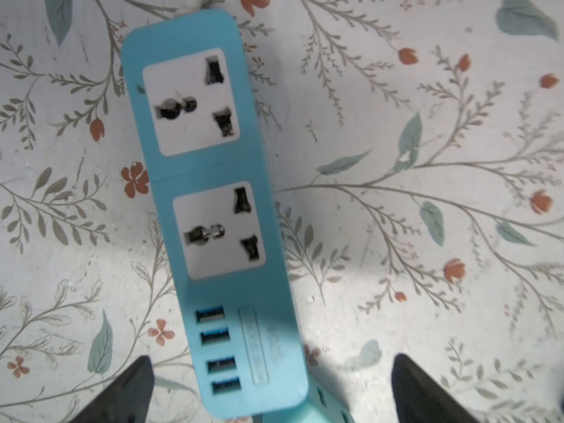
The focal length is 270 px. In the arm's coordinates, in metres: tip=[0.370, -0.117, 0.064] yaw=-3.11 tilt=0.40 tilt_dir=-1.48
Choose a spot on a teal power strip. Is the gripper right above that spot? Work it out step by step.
Teal power strip: pixel (183, 57)
Going straight down, the gripper lands at: (270, 341)
Error right in the picture ≈ -0.035 m
Error up in the picture ≈ 0.109 m
Picture right, in the arm's axes = (cos(yaw), sin(yaw)) = (cos(-3.11), sin(-3.11)) = (-1.000, -0.032)
Picture up, in the arm's axes = (-sin(yaw), cos(yaw)) = (0.032, -1.000)
Move = error right × picture right + error up × picture up = -0.035 × (-1.000, -0.032) + 0.109 × (0.032, -1.000) = (0.038, -0.108) m
Goal = tip + move = (0.370, -0.117) + (0.038, -0.108) = (0.408, -0.225) m
Length of the move = √(0.038² + (-0.108)²) = 0.114 m
Lined up (within 0.02 m)? 0.114 ≥ 0.02, so no
